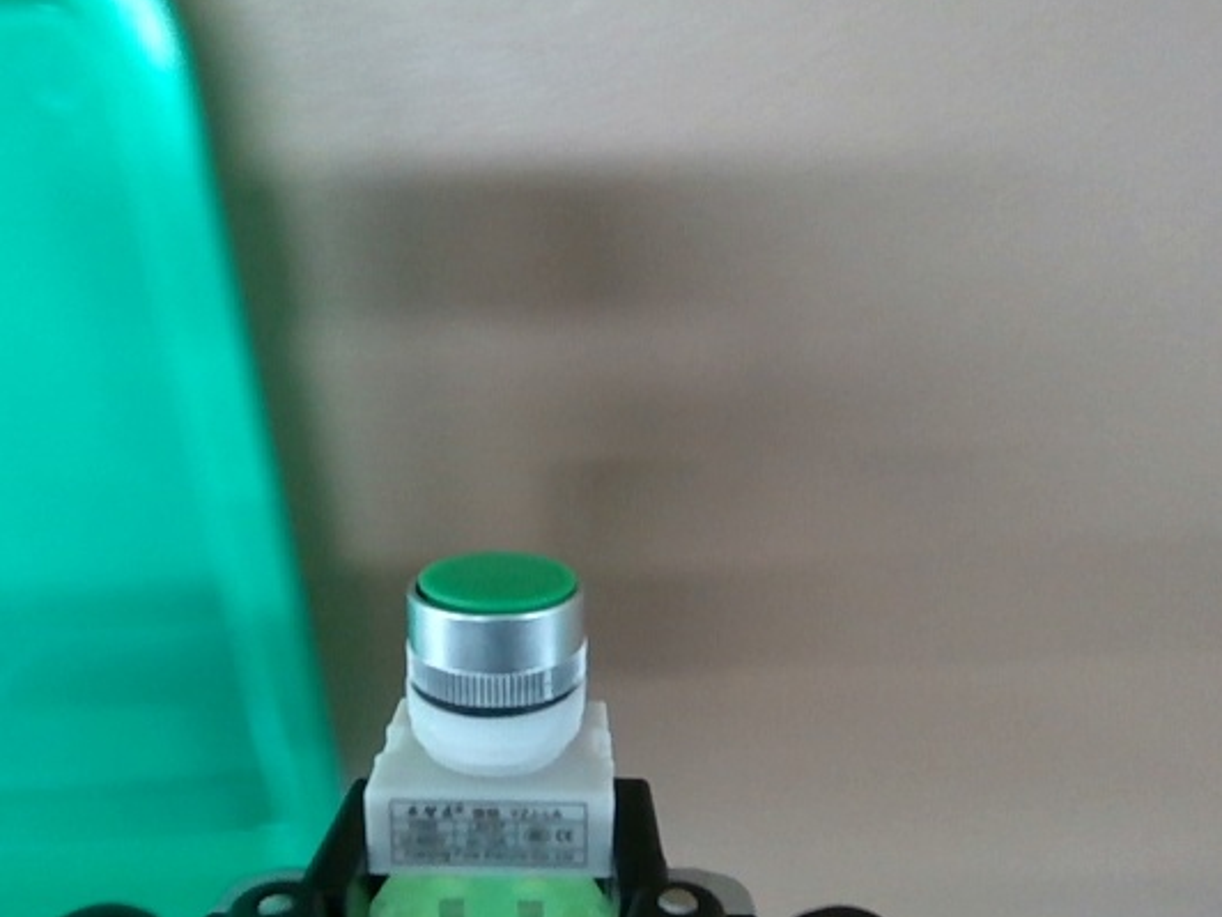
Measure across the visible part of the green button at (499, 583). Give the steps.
True span ≈ 2.5 cm
Edge pixels: (419, 583), (575, 583)
Span in pixels = 575 - 419 = 156 px
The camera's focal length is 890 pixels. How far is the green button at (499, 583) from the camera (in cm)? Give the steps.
Distance from the camera = focal length * true span / span in pixels = 890 * 2.5 / 156 = 14.3 cm
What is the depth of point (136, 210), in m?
0.19
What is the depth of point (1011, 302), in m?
0.21
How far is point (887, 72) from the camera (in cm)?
18.5
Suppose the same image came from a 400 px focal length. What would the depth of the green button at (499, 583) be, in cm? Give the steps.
Distance from the camera = focal length * true span / span in pixels = 400 * 2.5 / 156 = 6.4 cm
